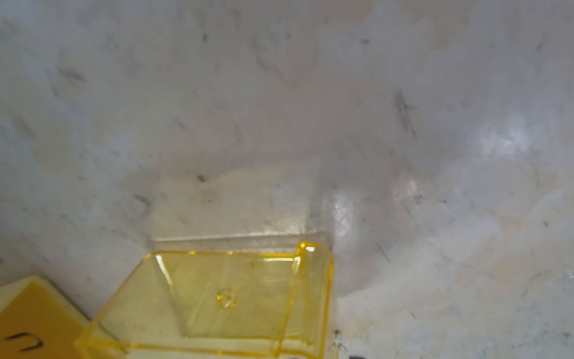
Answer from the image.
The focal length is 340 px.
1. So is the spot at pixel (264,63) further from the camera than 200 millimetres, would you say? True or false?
False
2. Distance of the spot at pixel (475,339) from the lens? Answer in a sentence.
The camera is separated from the spot at pixel (475,339) by 107 millimetres.
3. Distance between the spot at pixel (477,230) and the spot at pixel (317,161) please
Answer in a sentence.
The distance separating the spot at pixel (477,230) and the spot at pixel (317,161) is roughly 47 millimetres.
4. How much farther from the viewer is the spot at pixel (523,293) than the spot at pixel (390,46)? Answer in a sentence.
Seen from the camera, the spot at pixel (523,293) lies further off than the spot at pixel (390,46) by about 27 millimetres.
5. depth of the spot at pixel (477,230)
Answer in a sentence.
From the lens, the spot at pixel (477,230) is about 85 millimetres away.
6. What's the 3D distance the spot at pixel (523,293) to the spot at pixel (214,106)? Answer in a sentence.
The vector from the spot at pixel (523,293) to the spot at pixel (214,106) has a length of 100 millimetres.
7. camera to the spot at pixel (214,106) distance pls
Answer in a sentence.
From where the picture was taken, the spot at pixel (214,106) is about 80 millimetres away.
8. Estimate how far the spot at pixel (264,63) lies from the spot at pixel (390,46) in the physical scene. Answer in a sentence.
The segment joining the spot at pixel (390,46) and the spot at pixel (264,63) has a length of 27 millimetres.
